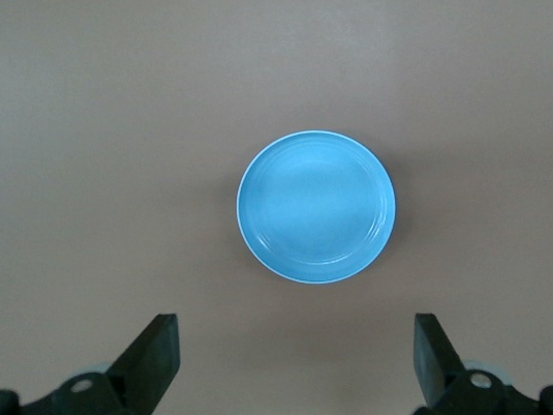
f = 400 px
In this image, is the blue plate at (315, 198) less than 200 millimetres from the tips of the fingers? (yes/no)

no

